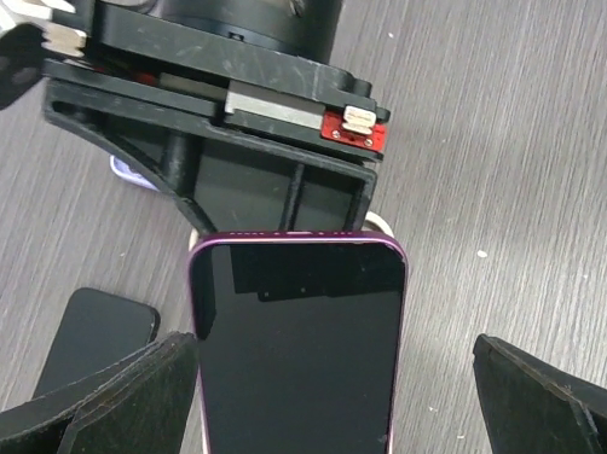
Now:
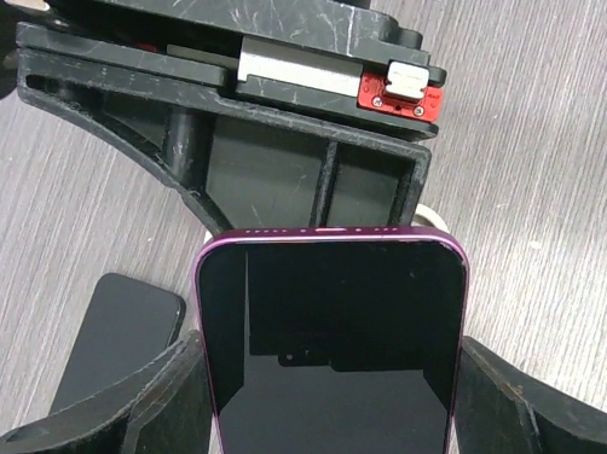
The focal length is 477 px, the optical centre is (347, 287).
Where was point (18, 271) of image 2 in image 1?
out of view
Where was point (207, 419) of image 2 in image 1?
on the gripper
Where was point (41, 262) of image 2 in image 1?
[10, 279]
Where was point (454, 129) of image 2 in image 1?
[408, 152]
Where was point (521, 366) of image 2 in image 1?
hidden
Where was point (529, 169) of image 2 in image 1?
[474, 187]
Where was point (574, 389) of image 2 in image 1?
hidden
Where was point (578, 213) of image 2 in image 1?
[517, 225]
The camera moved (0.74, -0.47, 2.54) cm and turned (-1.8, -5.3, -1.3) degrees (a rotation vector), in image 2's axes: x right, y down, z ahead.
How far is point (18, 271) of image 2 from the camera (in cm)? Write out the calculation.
In image 1: out of view, so can't triangulate
Depth by eye ≈ 35.7 cm
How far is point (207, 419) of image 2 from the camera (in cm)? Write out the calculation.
In image 1: it moves with the camera, so can't triangulate
Depth by eye ≈ 10.6 cm
